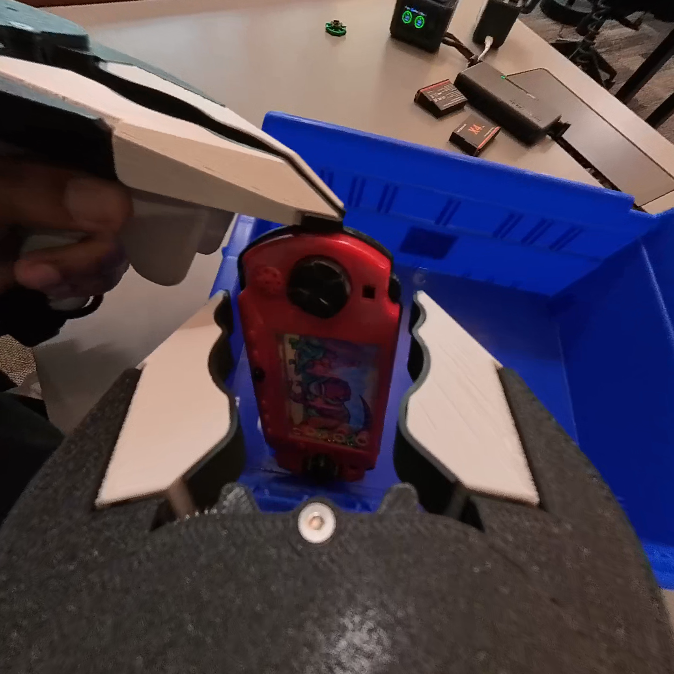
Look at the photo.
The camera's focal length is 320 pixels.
**How far from the camera would you say the point at (20, 233) is?**
roughly 4.8 inches

**Depth of the point at (402, 589) from the viewer?**
roughly 1.9 inches

**What's the distance from my viewpoint to the point at (119, 299)?**
roughly 9.2 inches

**Tell me how far into the scene the point at (179, 73) sits, measured from the camera.**
roughly 13.2 inches

**Tell me which of the point at (329, 369) and the point at (665, 406) is more distant from the lens.**
the point at (665, 406)

**What's the camera depth reading for the point at (519, 266)?**
roughly 10.7 inches

**Taking depth into account, what's the distance between the point at (519, 266) and the point at (179, 73)?**
roughly 16.2 inches

